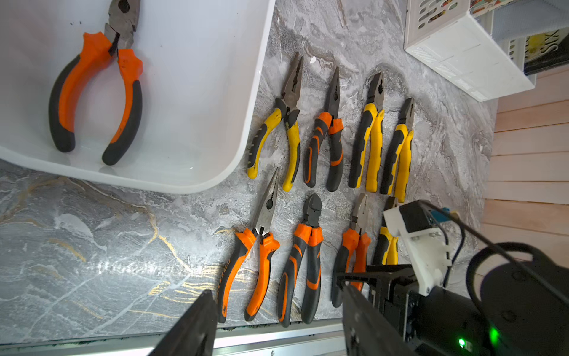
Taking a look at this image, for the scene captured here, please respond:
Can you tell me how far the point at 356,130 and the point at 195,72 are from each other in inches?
9.17

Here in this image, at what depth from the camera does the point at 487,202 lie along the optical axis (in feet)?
1.779

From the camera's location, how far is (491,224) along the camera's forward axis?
529 mm

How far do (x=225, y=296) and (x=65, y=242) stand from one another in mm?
144

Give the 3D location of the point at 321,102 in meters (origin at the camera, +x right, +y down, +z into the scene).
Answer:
(0.058, -0.103, 0.277)

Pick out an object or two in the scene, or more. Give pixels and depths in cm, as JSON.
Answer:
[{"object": "storage box", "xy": [216, 92], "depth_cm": 21.4}]

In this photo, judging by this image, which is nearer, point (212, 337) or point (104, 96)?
point (212, 337)

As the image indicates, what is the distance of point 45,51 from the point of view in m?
0.158

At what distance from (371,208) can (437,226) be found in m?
0.127

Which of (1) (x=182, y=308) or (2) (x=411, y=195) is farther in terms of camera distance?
(2) (x=411, y=195)

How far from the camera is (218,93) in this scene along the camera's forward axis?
214mm

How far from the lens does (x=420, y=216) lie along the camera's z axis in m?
0.212

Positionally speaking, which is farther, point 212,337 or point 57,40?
point 57,40

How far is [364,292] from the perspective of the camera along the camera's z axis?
0.316 meters

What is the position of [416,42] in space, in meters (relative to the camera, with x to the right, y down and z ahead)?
(0.231, -0.220, 0.336)

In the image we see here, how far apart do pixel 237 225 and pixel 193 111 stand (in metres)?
0.123

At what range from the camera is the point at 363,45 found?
0.310 metres

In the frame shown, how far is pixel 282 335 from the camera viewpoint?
0.262m
